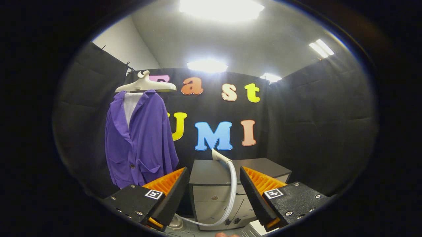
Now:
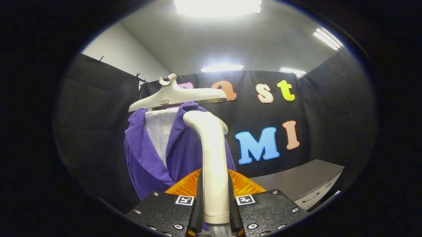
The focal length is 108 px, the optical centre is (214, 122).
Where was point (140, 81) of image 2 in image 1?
[128, 68]
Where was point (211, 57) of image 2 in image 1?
[198, 55]
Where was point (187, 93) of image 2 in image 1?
[153, 84]
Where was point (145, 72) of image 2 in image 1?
[136, 61]
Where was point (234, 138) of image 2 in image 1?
[194, 126]
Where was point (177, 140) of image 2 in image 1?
[138, 111]
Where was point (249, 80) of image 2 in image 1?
[218, 79]
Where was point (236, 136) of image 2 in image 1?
[196, 125]
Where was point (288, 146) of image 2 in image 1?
[243, 143]
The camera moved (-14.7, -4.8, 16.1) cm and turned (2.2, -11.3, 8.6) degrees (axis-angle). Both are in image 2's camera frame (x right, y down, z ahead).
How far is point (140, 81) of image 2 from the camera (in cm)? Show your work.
Match in image 1: (128, 68)
Lens distortion: too large to triangulate
Depth by eye ≈ 98.5 cm
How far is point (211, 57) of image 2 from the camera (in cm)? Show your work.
Match in image 1: (198, 55)
Lens distortion: too large to triangulate
Depth by eye ≈ 224.6 cm
